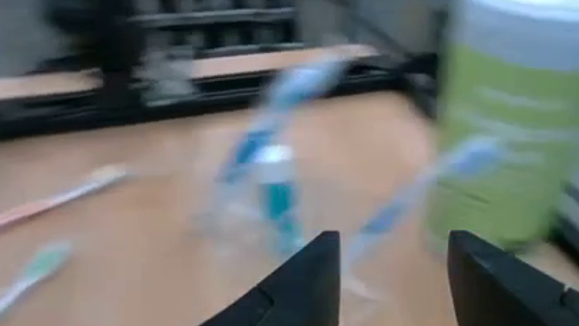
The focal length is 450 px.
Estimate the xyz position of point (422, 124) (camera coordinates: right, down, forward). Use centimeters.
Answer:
(17.0, -4.9, 55.7)

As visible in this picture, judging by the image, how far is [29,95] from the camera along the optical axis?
2.047ft

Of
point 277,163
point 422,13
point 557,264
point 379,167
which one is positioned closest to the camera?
point 277,163

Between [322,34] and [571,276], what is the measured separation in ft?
9.26

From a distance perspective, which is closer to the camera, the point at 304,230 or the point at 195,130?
the point at 304,230

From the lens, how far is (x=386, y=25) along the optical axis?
325.2cm

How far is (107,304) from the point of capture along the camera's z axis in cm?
35.4

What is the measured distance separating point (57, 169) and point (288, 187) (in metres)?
0.29

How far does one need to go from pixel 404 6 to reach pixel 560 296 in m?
3.90

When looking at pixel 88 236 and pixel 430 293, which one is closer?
pixel 430 293

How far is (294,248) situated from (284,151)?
0.10 metres

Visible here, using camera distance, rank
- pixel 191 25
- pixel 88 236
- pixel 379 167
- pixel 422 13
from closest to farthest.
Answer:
pixel 88 236 < pixel 379 167 < pixel 191 25 < pixel 422 13

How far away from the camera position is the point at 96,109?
57.2 centimetres

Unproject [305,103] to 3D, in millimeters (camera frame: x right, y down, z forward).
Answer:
(24, -80, 613)

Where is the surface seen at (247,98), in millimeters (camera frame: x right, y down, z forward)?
(-53, -84, 601)

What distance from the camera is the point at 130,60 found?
549 millimetres

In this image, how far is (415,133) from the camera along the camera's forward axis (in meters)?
0.54

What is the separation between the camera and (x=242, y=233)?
1.341 ft

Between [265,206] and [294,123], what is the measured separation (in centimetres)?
23.5

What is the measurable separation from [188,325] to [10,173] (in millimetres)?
293

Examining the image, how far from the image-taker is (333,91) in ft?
2.05

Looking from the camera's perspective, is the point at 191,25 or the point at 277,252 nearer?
the point at 277,252

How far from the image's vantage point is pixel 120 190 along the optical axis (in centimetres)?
47.1
